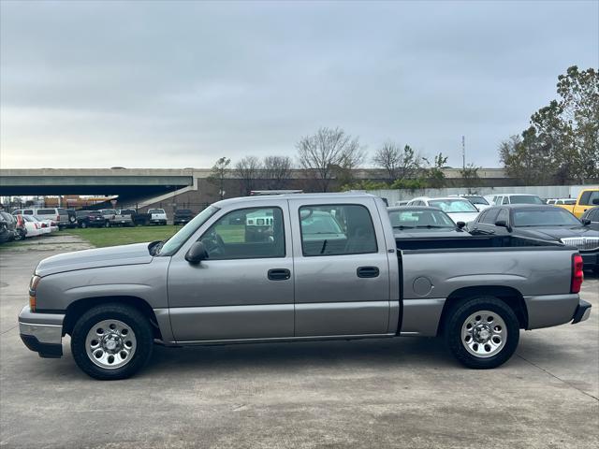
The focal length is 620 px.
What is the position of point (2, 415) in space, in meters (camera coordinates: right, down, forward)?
(-2.51, 1.61, 5.21)

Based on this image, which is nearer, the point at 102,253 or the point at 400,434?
the point at 400,434

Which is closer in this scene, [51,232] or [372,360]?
[372,360]

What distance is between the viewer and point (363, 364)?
261 inches

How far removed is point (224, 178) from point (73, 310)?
66056mm

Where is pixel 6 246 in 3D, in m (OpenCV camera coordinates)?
(-12.59, 0.94, 26.50)

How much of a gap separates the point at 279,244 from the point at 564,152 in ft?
161

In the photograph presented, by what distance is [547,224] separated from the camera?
13445mm

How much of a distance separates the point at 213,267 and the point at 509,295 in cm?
308

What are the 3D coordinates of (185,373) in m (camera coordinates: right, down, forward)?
(-1.17, 1.53, 6.34)

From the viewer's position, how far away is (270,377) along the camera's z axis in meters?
6.17

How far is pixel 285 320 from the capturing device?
611 centimetres

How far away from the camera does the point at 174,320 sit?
6031mm

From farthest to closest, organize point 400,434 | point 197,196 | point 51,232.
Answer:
1. point 197,196
2. point 51,232
3. point 400,434

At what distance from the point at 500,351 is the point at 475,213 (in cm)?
1406

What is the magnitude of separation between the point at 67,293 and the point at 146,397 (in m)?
1.31

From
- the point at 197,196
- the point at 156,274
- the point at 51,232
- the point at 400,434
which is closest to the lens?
the point at 400,434

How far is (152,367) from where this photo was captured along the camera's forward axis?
6.59 meters

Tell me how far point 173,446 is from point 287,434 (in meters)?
0.85

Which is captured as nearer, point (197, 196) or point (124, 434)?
point (124, 434)

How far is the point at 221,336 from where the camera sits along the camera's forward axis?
20.0 ft

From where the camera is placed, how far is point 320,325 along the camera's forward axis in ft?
20.2

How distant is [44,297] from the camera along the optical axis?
6078mm
